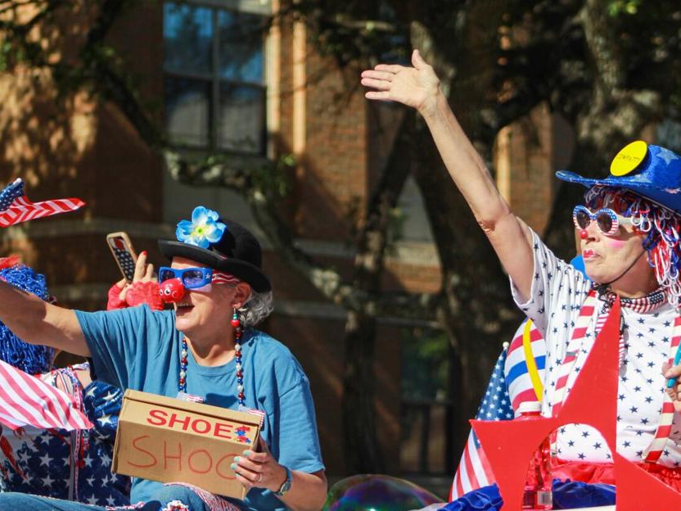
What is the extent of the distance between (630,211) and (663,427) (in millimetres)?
805

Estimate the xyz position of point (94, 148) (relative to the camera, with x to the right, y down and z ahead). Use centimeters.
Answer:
(-258, -112, 3118)

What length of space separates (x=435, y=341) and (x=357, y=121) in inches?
153

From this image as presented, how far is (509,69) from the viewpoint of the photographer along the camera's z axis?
1122 inches

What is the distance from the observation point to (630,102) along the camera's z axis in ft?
74.9

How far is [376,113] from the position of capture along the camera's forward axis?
3431 cm

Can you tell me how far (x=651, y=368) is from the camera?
27.5 ft

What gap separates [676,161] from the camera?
864 centimetres

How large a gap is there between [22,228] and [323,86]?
431cm

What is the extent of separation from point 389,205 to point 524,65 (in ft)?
6.68

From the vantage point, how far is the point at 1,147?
32.5 m

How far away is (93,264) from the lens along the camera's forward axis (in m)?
30.9

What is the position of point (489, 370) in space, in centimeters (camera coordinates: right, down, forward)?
(107, 83, 2139)

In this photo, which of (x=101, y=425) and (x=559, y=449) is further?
(x=101, y=425)

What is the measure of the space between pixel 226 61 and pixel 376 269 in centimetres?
717

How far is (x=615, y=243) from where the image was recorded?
8582 mm

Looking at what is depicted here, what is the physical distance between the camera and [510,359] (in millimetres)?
9319

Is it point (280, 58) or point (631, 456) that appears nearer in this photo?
point (631, 456)

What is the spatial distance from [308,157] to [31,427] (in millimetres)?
24242

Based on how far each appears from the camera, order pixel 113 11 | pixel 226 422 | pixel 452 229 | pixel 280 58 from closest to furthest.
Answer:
pixel 226 422 < pixel 452 229 < pixel 113 11 < pixel 280 58

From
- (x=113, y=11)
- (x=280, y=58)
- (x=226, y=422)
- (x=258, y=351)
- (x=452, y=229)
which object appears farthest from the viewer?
(x=280, y=58)

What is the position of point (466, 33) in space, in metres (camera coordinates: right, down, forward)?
(0.93, -1.63, 21.82)

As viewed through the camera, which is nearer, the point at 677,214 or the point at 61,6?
the point at 677,214
